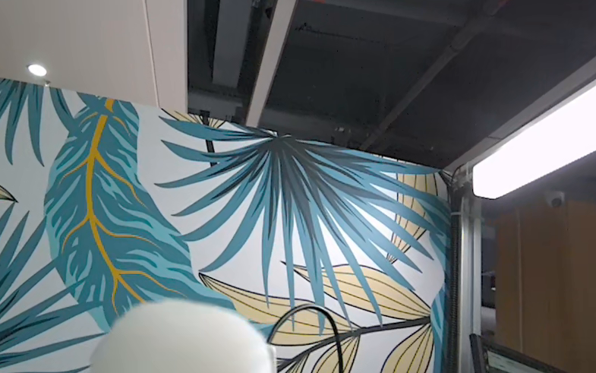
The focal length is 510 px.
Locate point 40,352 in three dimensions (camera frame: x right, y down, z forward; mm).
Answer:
(-378, 230, 710)

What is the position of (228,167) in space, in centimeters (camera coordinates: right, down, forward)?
(-11.6, -3.0, 83.6)

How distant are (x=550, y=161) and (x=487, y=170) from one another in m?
0.109

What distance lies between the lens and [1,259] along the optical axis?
2.382ft

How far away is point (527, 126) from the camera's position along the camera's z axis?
728mm

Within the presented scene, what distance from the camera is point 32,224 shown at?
74.8cm

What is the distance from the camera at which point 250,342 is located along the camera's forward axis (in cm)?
6.6

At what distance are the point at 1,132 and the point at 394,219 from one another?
0.663 meters

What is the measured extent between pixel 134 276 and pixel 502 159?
54.2cm

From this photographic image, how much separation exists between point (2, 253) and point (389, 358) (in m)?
0.604

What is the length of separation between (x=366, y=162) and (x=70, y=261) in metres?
0.503

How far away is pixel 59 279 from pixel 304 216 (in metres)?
0.395

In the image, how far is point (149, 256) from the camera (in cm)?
77.5

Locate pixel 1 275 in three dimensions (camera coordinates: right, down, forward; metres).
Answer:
(-0.456, 0.132, 0.721)

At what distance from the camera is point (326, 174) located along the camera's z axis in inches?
34.44

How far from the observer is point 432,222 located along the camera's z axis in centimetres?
90.1

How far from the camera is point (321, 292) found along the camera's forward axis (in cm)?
82.6

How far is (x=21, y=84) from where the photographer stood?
31.51 inches
